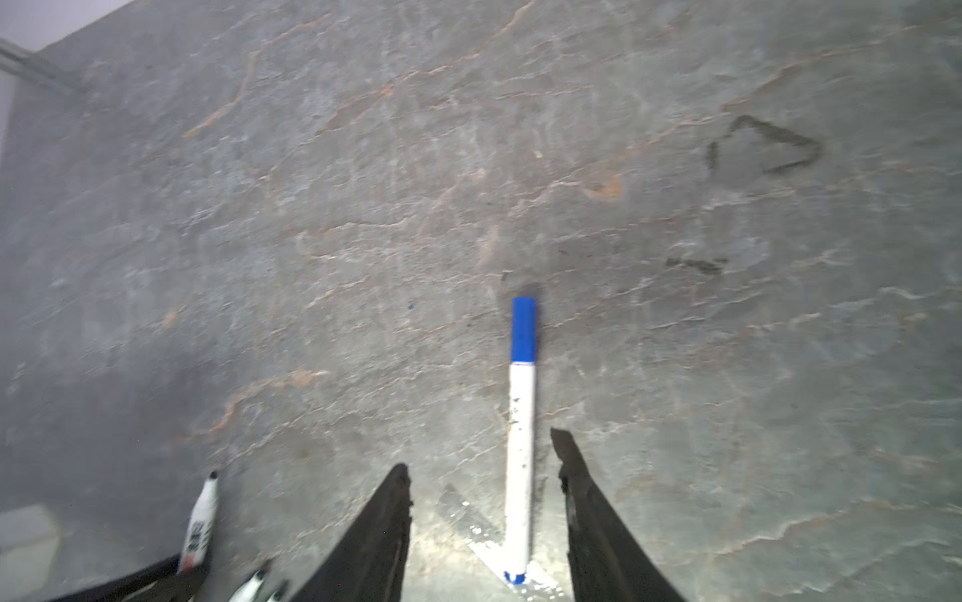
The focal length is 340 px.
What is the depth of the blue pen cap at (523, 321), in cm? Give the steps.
Actual size: about 3.3 cm
Edges: (523, 361), (524, 297)
Size in the image = sqrt((524 - 523)^2 + (361 - 297)^2) = 64 px
Depth = focal length * actual size / size in the image = 340 * 3.3 / 64 = 17.5 cm
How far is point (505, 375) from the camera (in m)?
0.197
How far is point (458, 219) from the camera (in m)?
0.222
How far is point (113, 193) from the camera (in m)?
0.361
